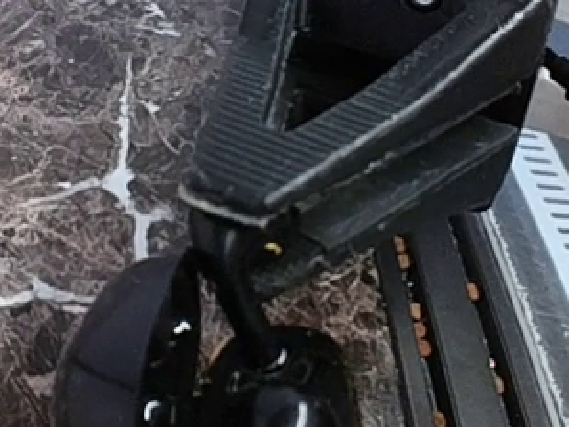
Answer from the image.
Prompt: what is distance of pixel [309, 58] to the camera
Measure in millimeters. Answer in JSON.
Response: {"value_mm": 152}

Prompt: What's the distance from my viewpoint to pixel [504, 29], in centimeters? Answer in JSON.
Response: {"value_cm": 11.6}

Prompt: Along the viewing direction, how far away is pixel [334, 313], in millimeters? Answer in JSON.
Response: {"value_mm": 256}

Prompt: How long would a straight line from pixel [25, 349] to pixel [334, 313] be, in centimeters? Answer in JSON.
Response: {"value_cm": 11.7}

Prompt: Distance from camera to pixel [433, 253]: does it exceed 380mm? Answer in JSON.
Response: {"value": false}

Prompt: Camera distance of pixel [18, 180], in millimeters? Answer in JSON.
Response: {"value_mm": 273}

